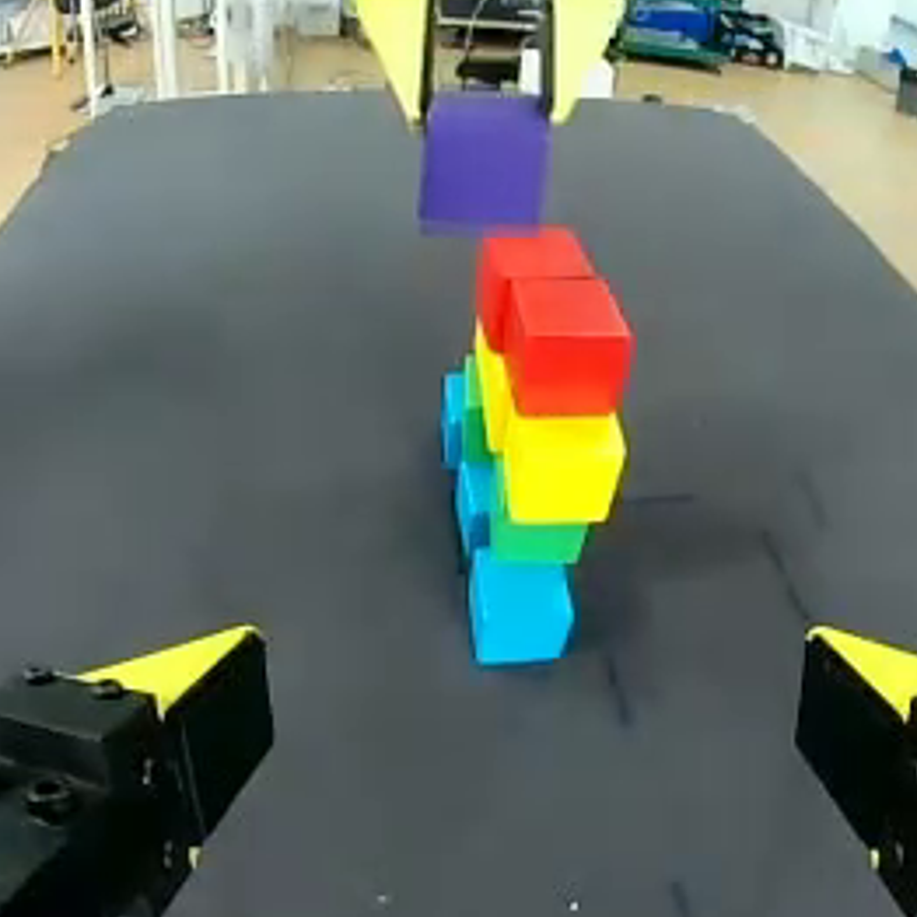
What's farther from the viewpoint: the blue cube near (519, 600) or the red cube near (565, 320)?
Options: the blue cube | the red cube
the blue cube
What would you say the width of the red cube near (565, 320) is?
Options: 16mm | 8mm | 4mm | 34mm
34mm
Is the breadth of the blue cube near (519, 600) smaller than 19mm?
Options: Yes | No
No
I want to know how far the purple cube near (481, 134) is from the camera.
Options: 172mm | 82mm
172mm
For a two-finger grasp, how wide is the purple cube near (481, 134)?
Options: 14mm | 45mm | 30mm | 20mm
30mm
